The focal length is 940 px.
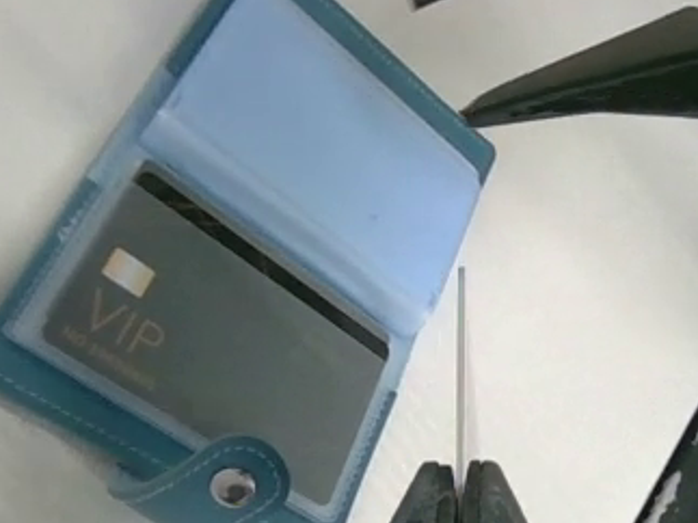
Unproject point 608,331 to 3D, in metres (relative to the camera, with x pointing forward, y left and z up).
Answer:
(0.345, -0.099, -0.026)

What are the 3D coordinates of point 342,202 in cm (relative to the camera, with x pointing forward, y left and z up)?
(27.5, 0.1, 1.7)

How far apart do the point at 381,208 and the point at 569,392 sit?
101 millimetres

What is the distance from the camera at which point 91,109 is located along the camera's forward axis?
25.6 cm

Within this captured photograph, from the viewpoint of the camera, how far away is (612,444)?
1.078 ft

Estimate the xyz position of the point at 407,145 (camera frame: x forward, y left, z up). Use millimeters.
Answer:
(296, -19, 35)

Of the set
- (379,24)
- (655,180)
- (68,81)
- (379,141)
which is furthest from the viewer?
(655,180)

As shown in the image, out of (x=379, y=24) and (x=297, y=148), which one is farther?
(x=379, y=24)

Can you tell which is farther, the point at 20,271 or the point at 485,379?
the point at 485,379

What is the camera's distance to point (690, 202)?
0.401 metres

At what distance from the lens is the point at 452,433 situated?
0.290 metres

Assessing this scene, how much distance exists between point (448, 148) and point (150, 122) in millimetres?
100

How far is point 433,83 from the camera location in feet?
1.082

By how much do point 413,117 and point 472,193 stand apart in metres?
0.030

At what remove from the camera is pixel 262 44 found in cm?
27.7

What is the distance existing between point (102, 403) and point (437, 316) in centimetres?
11.4

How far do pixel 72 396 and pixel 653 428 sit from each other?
0.219m

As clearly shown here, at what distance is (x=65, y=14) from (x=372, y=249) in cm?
10.1

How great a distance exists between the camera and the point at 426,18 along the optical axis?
338mm

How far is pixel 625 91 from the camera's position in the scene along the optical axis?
0.212 meters

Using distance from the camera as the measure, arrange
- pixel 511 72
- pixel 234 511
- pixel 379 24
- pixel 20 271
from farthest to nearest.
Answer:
pixel 511 72 > pixel 379 24 > pixel 20 271 > pixel 234 511

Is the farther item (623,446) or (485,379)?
(623,446)

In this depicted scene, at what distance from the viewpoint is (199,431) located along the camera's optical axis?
235mm
